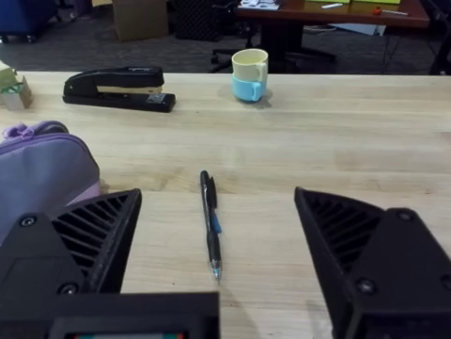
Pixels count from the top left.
Depth of the bag from the viewer?

around 32.6 cm

Is the cup at [250, 59] small enough across to fit a 3.9 cm opening? Answer yes or no.

no

I need the width of the stapler at [125, 88].

around 6.2 cm

What's the z-distance of the pen at [208, 186] from the camera?

around 39.7 cm

How far does the cup at [250, 59] lie from the point of view of this shot?

around 54.1 cm

